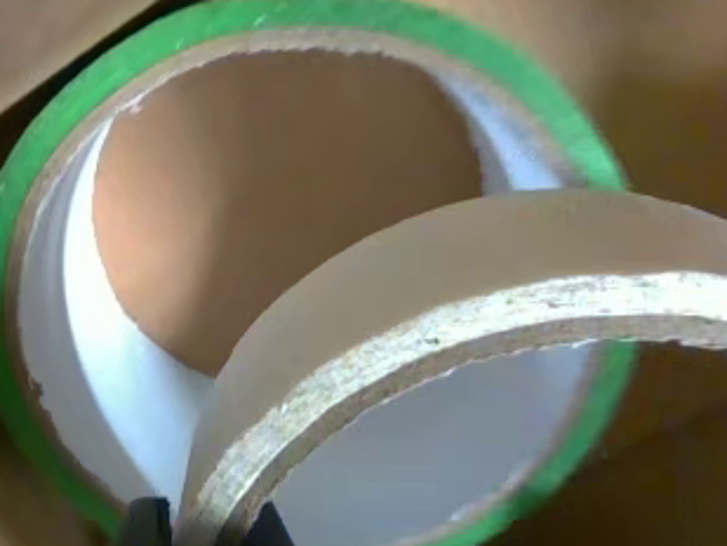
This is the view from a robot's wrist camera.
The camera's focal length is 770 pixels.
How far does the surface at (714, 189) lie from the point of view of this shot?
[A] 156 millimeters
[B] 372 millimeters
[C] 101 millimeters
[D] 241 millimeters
A
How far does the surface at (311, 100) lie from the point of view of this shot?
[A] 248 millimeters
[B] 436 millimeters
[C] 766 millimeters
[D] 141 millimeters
D
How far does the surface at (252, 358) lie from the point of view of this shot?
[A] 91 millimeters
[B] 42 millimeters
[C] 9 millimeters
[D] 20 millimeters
A
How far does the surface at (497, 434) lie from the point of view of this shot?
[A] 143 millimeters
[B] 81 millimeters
A
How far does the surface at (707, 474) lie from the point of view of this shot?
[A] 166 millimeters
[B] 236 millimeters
A
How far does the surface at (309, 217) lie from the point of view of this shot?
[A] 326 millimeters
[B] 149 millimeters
B
